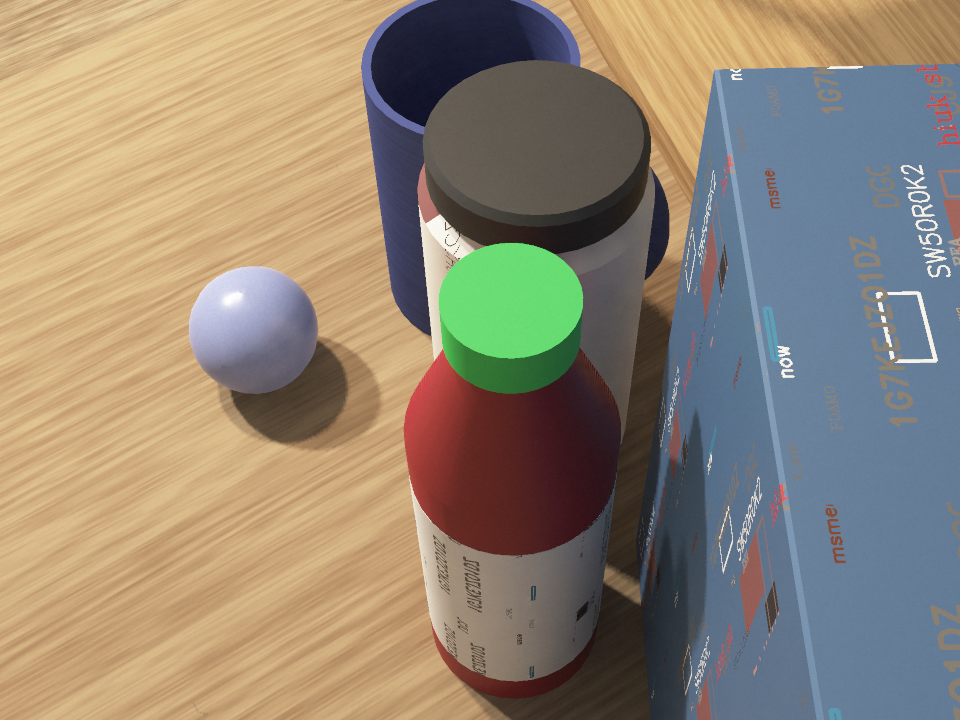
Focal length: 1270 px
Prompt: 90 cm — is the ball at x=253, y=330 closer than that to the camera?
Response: Yes.

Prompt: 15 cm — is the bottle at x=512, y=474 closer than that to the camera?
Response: No.

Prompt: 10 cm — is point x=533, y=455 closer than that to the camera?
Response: No.

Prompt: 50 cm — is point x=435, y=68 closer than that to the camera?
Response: Yes.

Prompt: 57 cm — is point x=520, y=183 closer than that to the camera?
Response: Yes.

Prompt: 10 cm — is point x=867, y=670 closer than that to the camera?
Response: No.

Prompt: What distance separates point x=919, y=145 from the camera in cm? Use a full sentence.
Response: The z-distance from the camera to point x=919, y=145 is 23.1 cm.

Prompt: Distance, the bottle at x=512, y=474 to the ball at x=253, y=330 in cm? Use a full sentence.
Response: The 3D distance between the bottle at x=512, y=474 and the ball at x=253, y=330 comes to 16.2 cm.

